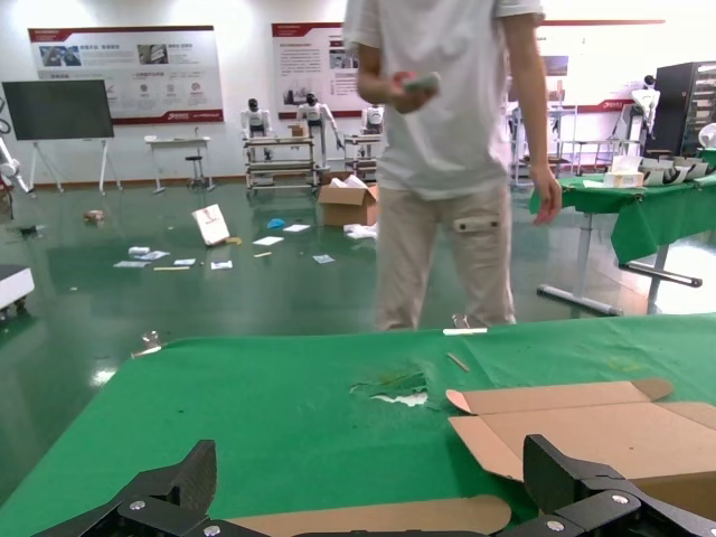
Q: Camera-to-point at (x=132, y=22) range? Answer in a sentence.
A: The depth of the point at (x=132, y=22) is 269.2 inches.
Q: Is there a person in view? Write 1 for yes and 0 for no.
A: 1
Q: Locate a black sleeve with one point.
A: This image doesn't seem to have a black sleeve in it.
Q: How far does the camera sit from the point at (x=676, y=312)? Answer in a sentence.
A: From where the picture was taken, the point at (x=676, y=312) is about 99.3 inches away.
